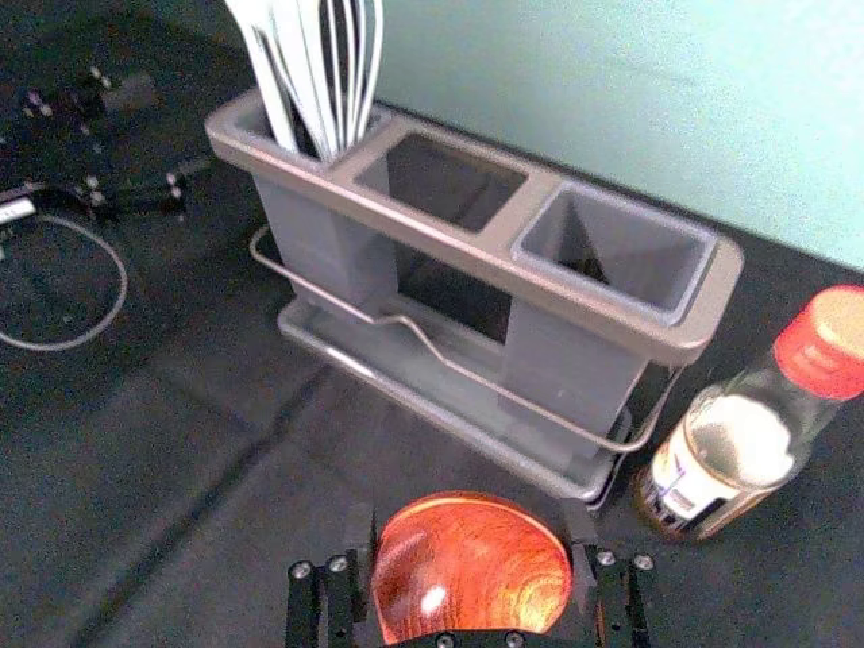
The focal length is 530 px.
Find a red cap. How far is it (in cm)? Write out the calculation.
Location: (820, 347)
Opposite edges: (818, 293), (818, 396)
Span in the image = 396 − 293 = 103 px
True span ≈ 3.5 cm
Depth = focal length × true span / span in the image = 530 × 3.5 / 103 = 18.0 cm
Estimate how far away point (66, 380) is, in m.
0.36
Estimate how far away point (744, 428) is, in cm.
21.0
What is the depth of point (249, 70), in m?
0.60
